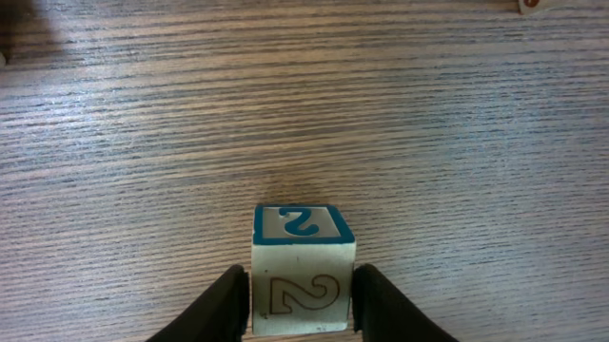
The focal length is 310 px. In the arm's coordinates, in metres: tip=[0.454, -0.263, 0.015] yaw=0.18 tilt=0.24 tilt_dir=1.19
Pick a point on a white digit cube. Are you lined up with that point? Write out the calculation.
White digit cube: at (303, 246)
Going straight down, the gripper lands at: (302, 281)
Offset right in the image ~ 0.000 m
Offset up in the image ~ 0.015 m
Image right, in the arm's axes = (cos(yaw), sin(yaw)) = (cos(0.18), sin(0.18)) = (0.984, 0.179)
Image up, in the arm's axes = (-sin(yaw), cos(yaw)) = (-0.179, 0.984)
Move = offset right * image right + offset up * image up = 0.000 * (0.984, 0.179) + 0.015 * (-0.179, 0.984) = (-0.003, 0.015) m
New position = tip + move = (0.454, -0.263) + (-0.003, 0.015) = (0.451, -0.248) m
Distance to move = sqrt((-0.003)**2 + 0.015**2) = 0.015 m
Lined up (within 0.02 m)? 0.015 < 0.02, so yes
